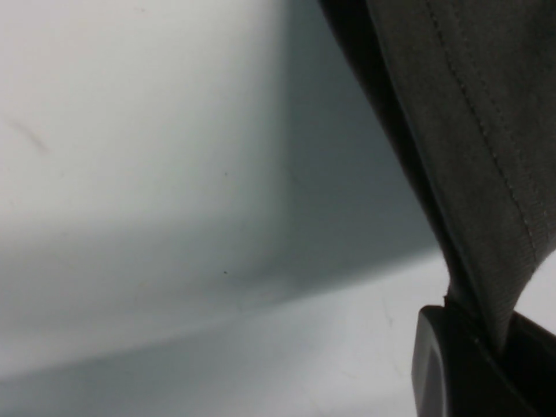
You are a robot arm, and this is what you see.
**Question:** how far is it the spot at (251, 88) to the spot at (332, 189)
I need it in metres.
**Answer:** About 0.044 meters.

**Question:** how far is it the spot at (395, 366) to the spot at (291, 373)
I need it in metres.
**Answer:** About 0.042 meters.

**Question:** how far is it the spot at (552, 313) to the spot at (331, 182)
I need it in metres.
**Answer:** About 0.114 meters.

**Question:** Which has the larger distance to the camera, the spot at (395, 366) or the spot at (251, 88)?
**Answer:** The spot at (395, 366).

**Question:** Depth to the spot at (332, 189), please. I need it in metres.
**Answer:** About 0.179 meters.

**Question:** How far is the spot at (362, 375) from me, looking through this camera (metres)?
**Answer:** About 0.199 meters.

